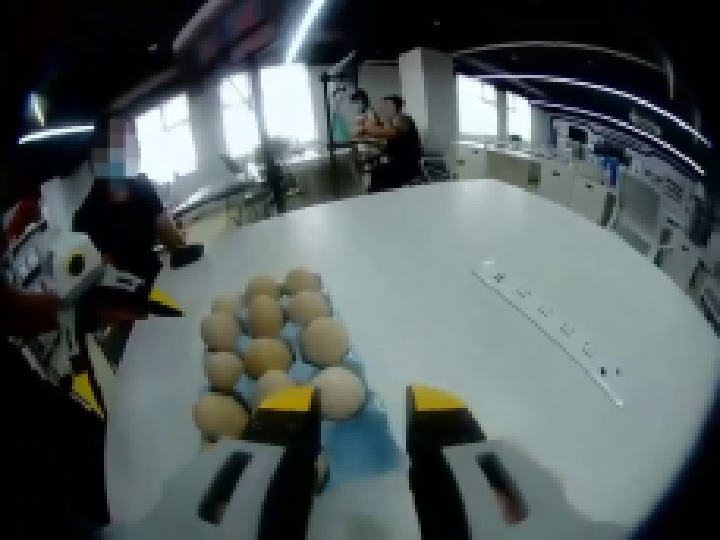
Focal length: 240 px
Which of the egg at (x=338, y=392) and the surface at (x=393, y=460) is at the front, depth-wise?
surface at (x=393, y=460)
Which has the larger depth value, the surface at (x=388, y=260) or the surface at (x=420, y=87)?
surface at (x=420, y=87)
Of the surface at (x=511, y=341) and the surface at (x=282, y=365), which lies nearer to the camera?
surface at (x=282, y=365)
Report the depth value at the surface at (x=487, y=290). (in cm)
28.7
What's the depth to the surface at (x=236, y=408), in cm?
13.8
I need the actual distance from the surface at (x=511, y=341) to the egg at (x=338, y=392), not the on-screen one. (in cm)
19.1
